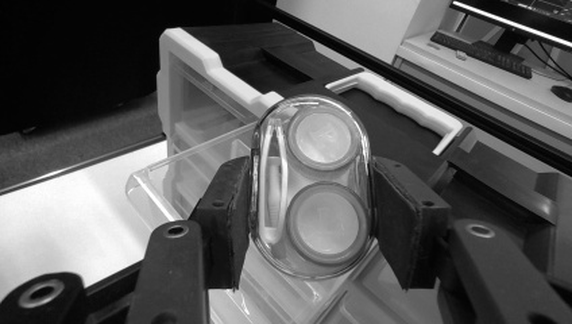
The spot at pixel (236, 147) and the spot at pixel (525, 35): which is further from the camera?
spot at pixel (525, 35)
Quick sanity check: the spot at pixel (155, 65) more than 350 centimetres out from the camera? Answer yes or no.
No
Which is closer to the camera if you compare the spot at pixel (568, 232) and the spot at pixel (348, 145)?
spot at pixel (348, 145)
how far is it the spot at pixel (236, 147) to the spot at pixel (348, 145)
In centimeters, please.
13.1
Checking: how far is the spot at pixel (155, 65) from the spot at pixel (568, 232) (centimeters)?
155.3
